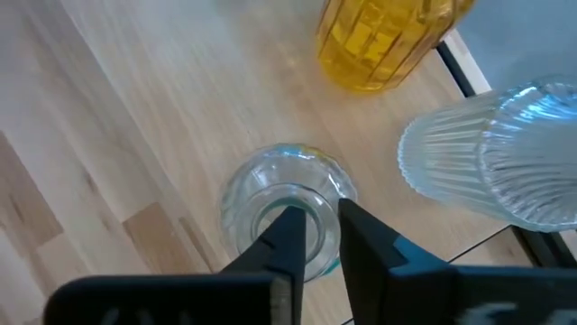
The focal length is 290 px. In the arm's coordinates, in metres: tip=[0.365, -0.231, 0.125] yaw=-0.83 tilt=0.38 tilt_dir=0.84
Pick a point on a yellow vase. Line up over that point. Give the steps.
Yellow vase: at (377, 34)
Where the gripper would land: (321, 209)
Gap right in the image ~ 0.023 m
Gap up in the image ~ 0.071 m
Image right, in the arm's axes = (cos(yaw), sin(yaw)) = (cos(-0.83), sin(-0.83)) = (0.675, -0.738)
Image up, in the arm's axes = (-sin(yaw), cos(yaw)) = (0.738, 0.675)
Move = gap right * image right + gap up * image up = 0.023 * (0.675, -0.738) + 0.071 * (0.738, 0.675) = (0.068, 0.031) m
Target = tip + move = (0.365, -0.231) + (0.068, 0.031) = (0.433, -0.200) m
Length of the move = sqrt(0.068**2 + 0.031**2) = 0.075 m
Lined up to begin with (within 0.02 m)? 0.075 >= 0.02, so no
